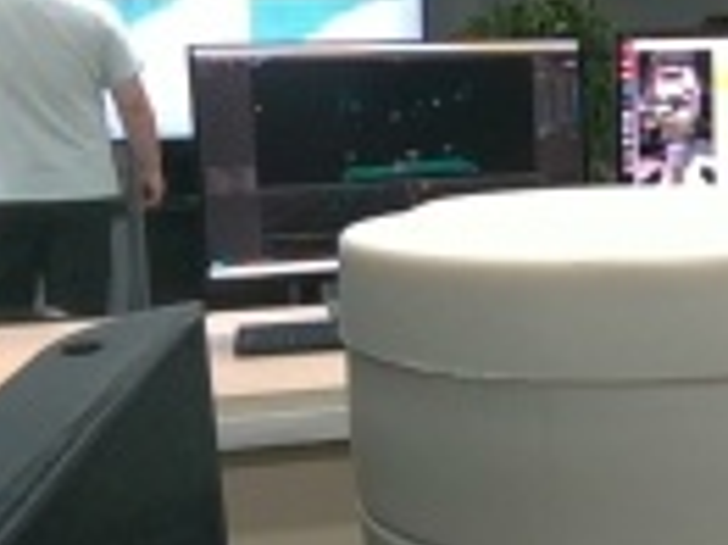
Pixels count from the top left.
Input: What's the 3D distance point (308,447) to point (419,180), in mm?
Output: Point (419,180) lies at a distance from point (308,447) of about 660 millimeters.
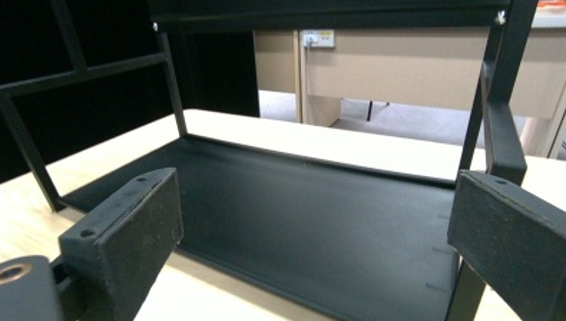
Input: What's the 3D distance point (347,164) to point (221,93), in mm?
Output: Point (221,93) lies at a distance from point (347,164) of about 1312 millimeters.
